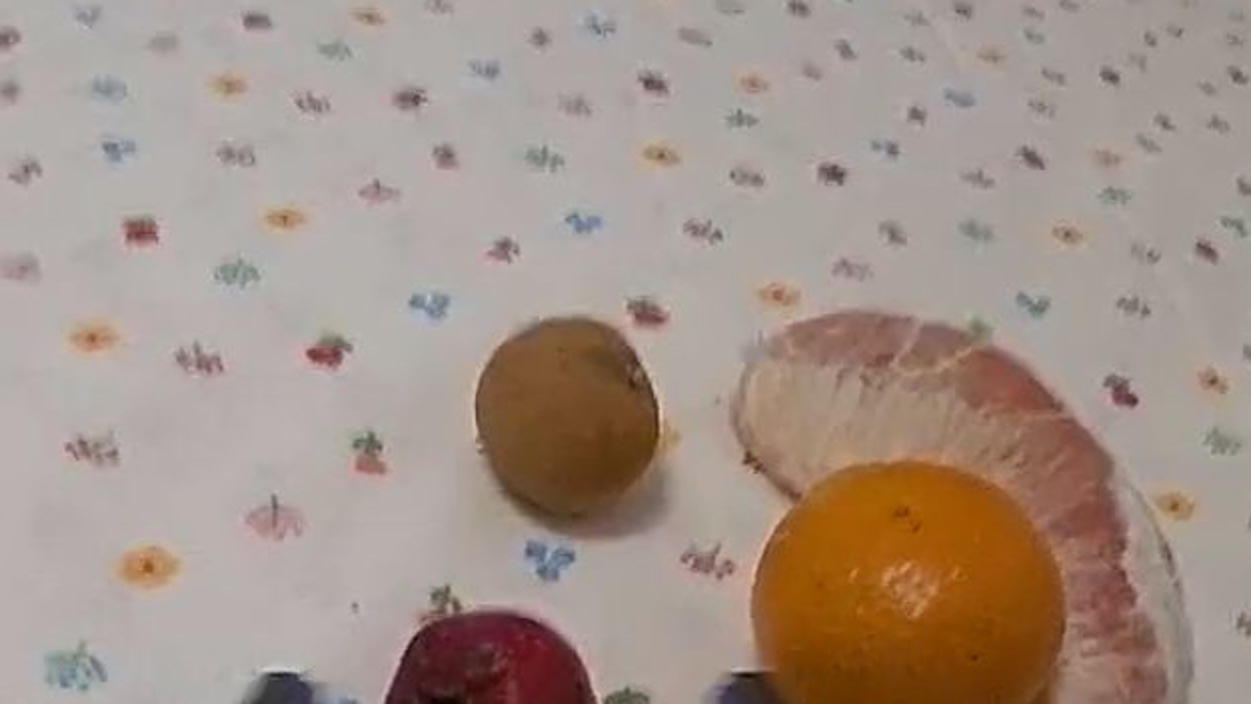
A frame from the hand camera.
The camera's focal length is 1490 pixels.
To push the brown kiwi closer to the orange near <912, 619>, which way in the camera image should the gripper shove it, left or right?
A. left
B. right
B

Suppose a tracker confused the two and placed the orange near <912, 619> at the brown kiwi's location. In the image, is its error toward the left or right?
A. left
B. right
A

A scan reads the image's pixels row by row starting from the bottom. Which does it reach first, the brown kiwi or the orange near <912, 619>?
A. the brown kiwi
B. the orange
B

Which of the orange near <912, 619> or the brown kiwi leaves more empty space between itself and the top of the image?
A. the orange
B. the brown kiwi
A

